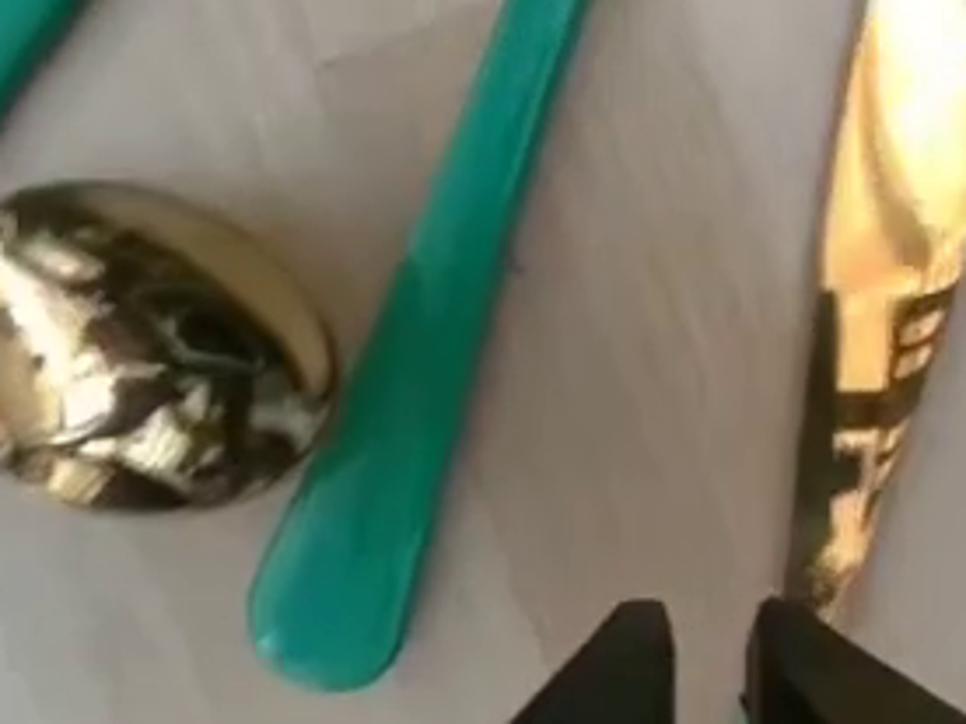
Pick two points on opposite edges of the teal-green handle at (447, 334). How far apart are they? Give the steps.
True size ≈ 9.6 cm
Edge pixels: (299, 679), (580, 26)
Apparent size = √((580 − 299)² + (679 − 26)²) = 711 px
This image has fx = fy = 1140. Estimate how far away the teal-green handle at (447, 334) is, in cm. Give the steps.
Depth = focal length × true size / apparent size = 1140 × 9.6 / 711 = 15.4 cm
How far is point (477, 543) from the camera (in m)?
0.160
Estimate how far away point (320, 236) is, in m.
0.151
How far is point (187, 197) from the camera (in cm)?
15.0
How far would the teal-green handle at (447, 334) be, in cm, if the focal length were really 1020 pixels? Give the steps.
Depth = focal length × true size / apparent size = 1020 × 9.6 / 711 = 13.8 cm
